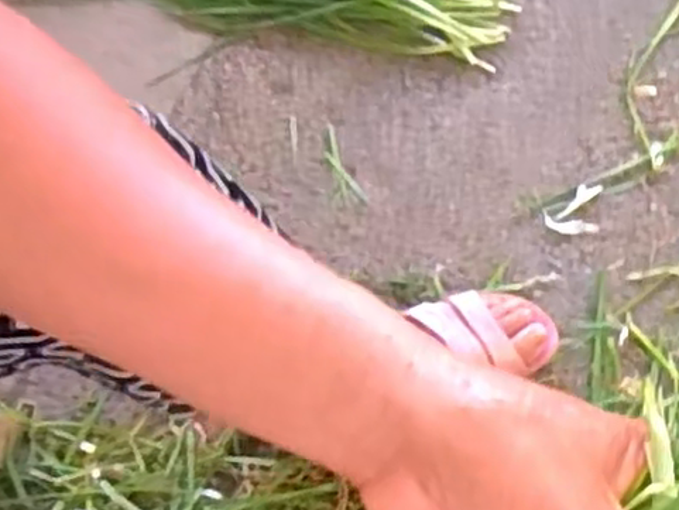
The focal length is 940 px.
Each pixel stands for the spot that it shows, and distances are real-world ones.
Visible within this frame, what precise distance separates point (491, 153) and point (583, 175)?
0.276 ft

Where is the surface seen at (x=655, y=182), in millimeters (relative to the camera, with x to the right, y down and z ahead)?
(280, -63, 806)

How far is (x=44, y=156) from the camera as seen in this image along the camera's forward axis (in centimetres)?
29.7

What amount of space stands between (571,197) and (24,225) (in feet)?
1.936

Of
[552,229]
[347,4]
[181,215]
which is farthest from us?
[347,4]

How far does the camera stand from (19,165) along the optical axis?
0.976ft

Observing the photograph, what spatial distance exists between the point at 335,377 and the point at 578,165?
1.987 ft

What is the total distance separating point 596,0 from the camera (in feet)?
2.954

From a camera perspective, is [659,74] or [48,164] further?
[659,74]

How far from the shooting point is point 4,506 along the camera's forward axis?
0.742 meters

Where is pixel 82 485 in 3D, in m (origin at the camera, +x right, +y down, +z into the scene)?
(-0.193, 0.178, 0.735)

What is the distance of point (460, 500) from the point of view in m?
0.252

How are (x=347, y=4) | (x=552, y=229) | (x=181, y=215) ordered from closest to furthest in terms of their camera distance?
(x=181, y=215) < (x=552, y=229) < (x=347, y=4)

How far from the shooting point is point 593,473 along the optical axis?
0.249 meters

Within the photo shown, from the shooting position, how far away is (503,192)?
2.693ft

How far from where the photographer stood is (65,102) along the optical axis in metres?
0.304

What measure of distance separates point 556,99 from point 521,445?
2.148 ft

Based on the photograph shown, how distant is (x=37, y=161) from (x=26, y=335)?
0.426 ft

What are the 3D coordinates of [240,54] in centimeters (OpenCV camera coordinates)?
(-8.7, -18.5, 91.4)

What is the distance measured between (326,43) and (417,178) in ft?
0.532

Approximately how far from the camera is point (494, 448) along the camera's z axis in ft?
0.814
